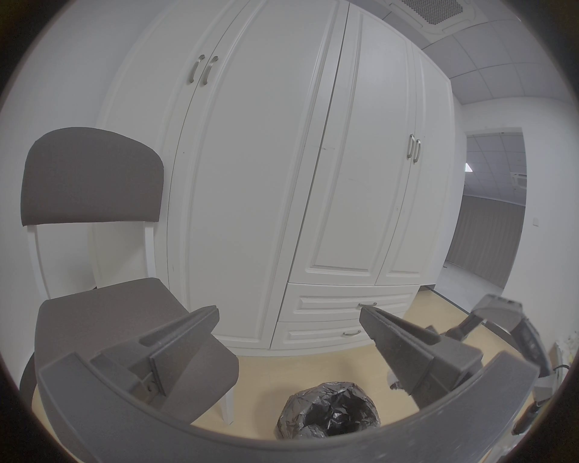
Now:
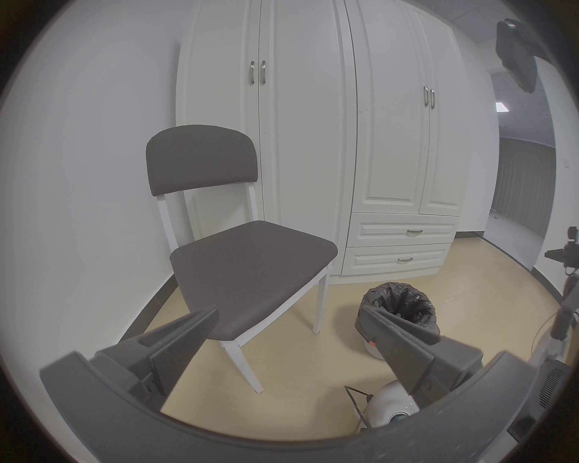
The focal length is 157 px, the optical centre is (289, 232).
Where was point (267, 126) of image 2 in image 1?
[188, 144]
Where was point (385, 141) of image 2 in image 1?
[349, 195]
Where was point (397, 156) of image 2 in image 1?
[361, 217]
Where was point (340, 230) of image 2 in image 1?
[270, 304]
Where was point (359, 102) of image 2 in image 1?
[326, 137]
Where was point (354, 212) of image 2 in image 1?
[292, 283]
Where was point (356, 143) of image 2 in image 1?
[309, 191]
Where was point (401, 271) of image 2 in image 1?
[345, 343]
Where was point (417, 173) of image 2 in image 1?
[381, 238]
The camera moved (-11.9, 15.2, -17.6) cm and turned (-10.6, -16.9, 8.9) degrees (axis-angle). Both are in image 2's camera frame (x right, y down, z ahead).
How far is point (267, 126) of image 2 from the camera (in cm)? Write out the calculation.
Match in image 1: (188, 144)
Lens distortion: too large to triangulate
Depth by eye ≈ 54.8 cm
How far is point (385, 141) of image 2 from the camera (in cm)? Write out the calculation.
Match in image 1: (349, 195)
Lens distortion: too large to triangulate
Depth by eye ≈ 55.3 cm
